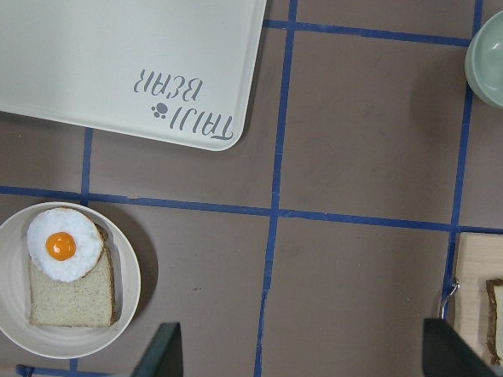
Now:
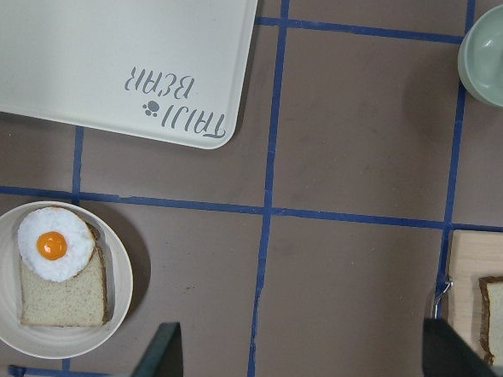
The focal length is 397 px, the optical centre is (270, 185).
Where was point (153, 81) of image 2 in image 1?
[162, 83]
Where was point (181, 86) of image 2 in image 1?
[189, 88]
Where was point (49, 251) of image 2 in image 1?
[58, 251]
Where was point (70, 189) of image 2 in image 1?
[78, 190]
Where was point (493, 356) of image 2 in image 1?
[500, 359]
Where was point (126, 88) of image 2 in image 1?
[135, 90]
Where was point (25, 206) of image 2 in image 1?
[34, 207]
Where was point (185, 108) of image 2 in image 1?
[193, 110]
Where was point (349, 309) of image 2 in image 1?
[356, 311]
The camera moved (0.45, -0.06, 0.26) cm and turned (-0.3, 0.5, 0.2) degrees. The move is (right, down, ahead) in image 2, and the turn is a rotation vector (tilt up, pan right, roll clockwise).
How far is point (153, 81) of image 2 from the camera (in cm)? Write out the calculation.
Match in image 1: (162, 83)
Lens distortion: small
With the camera's turn undone = (162, 83) rotated by (0.3, -0.5, -0.2) degrees = (158, 81)
Shift in x = 158 - 153 = 5 px, too small to triangulate
Depth by eye ≈ 49.5 cm
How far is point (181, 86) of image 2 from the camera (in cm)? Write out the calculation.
Match in image 1: (189, 88)
Lens distortion: small
With the camera's turn undone = (189, 88) rotated by (0.3, -0.5, -0.2) degrees = (185, 86)
Shift in x = 185 - 181 = 4 px, too small to triangulate
Depth by eye ≈ 49.6 cm
